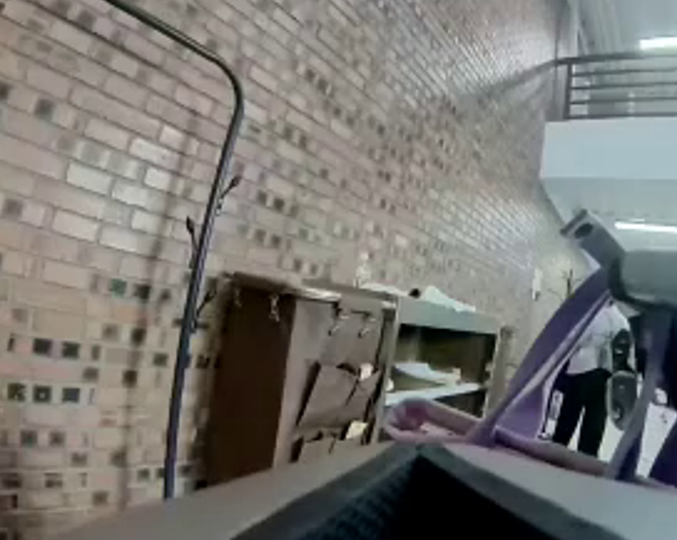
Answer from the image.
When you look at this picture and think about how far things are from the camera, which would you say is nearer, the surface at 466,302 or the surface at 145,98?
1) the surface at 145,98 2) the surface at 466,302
1) the surface at 145,98
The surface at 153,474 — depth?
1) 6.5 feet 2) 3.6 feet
2) 3.6 feet
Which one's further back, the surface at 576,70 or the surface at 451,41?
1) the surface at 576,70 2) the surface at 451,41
1) the surface at 576,70
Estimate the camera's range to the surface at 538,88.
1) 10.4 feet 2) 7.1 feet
1) 10.4 feet
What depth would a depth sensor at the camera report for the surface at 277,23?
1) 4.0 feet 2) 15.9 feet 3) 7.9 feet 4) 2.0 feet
1) 4.0 feet
